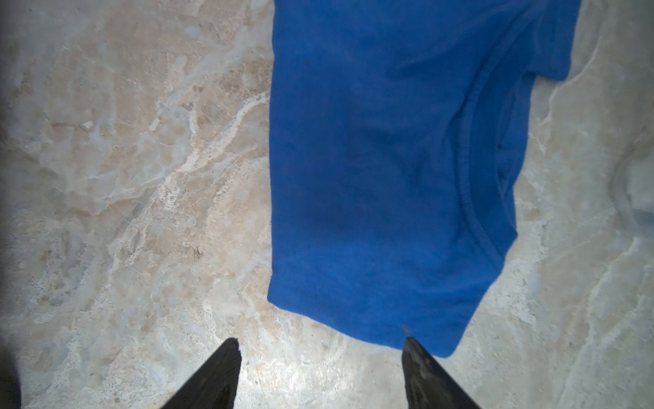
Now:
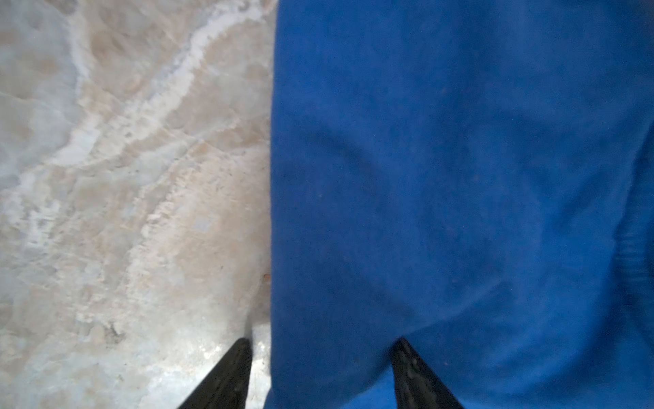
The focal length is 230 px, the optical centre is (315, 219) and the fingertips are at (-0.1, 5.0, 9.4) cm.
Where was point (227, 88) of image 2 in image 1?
[251, 132]
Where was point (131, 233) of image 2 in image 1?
[209, 201]
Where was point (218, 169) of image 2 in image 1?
[247, 168]
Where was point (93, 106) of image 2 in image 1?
[196, 145]
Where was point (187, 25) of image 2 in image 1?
[235, 108]
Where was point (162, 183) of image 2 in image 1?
[223, 176]
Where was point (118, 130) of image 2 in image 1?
[205, 154]
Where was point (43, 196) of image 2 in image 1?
[173, 186]
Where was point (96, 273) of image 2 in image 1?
[192, 221]
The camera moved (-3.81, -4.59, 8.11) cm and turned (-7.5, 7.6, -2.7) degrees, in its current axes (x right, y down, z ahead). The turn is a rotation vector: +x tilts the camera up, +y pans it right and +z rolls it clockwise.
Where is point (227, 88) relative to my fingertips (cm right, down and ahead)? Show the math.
Match in image 1: (251, 132)
Lens distortion: small
Corrected for the turn = (251, 132) rotated by (7.5, -7.6, 2.7) degrees = (217, 86)
Shift in x = 217 − 227 = -10 px
Pixels from centre = 217 − 315 = -98 px
Depth = (focal length × move right − pixels from centre × move ahead) ÷ shift = (230 × (-3.81) − (-98) × 8.11) ÷ (-10) = (-876.3 − (-794.78)) ÷ (-10) = -81.52 ÷ (-10) = 8.2 cm
Right of the camera ≈ -3.1 cm
Down from the camera ≈ -4.4 cm
Offset = (right, down, depth) − fingertips = (-3.1, -4.4, 8.2) − (-0.1, 5.0, 9.4) = (-3.0, -9.4, -1.2) cm
Is that point where the fingertips would close? no
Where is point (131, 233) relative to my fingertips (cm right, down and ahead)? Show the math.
Match in image 1: (209, 201)
Lens distortion: small
Corrected for the turn = (209, 201) rotated by (7.5, -7.6, 2.7) degrees = (168, 161)
Shift in y = 161 − 233 = -72 px
Pixels from centre = 161 − 219 = -58 px
Depth = (focal length × move down − pixels from centre × move ahead) ÷ shift = (230 × (-4.59) − (-58) × 8.11) ÷ (-72) = (-1055.7 − (-470.38)) ÷ (-72) = -585.32 ÷ (-72) = 8.1 cm
Right of the camera = (x − centre x) × depth ÷ focal length = (131 − 315) × 8.1 ÷ 230 = -6.5 cm
Down from the camera = (y − centre y) × depth ÷ focal length = (233 − 219) × 8.1 ÷ 230 = 0.5 cm
Offset = (right, down, depth) − fingertips = (-6.5, 0.5, 8.1) − (-0.1, 5.0, 9.4) = (-6.4, -4.5, -1.3) cm
Is that point where the fingertips would close? no
